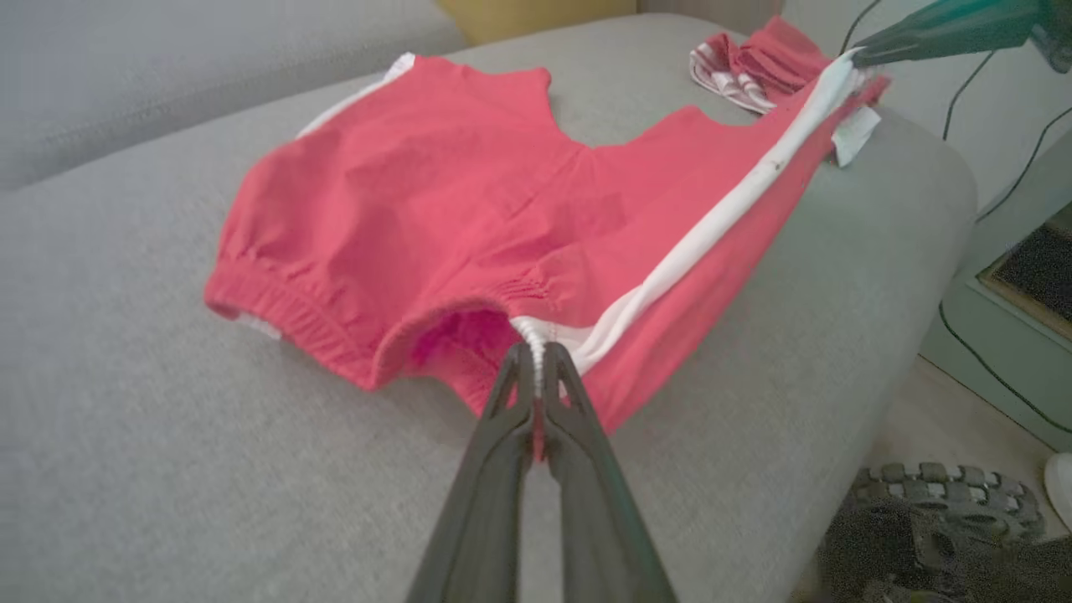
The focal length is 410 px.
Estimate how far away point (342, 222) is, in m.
0.200
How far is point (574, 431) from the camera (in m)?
0.079
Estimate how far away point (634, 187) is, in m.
0.249
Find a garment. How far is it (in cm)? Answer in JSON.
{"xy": [436, 192], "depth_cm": 24.7}
